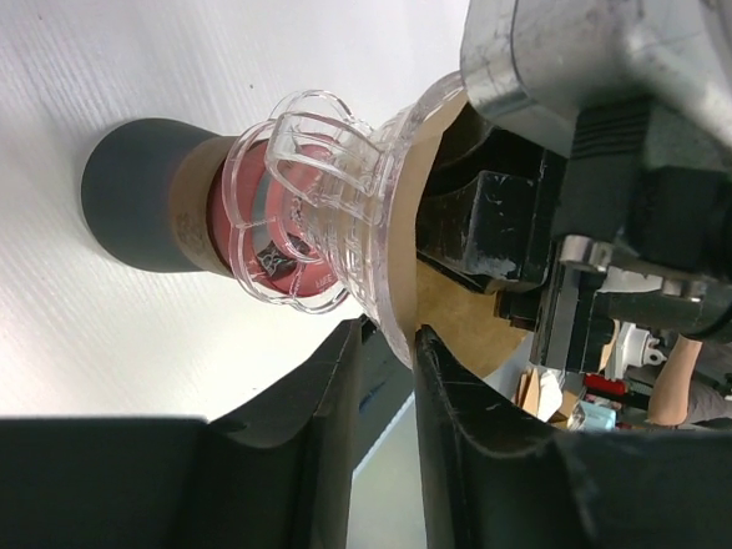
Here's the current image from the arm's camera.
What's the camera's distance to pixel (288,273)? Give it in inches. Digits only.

8.0

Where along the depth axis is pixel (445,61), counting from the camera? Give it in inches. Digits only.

20.2

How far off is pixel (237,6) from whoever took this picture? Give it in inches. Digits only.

12.3

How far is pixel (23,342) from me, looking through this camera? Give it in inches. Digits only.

10.0

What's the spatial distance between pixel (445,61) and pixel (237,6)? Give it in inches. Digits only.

10.5

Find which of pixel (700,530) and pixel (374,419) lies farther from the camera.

pixel (374,419)

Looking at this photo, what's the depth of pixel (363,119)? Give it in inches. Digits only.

16.9

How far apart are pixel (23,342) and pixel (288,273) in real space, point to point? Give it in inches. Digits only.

6.2

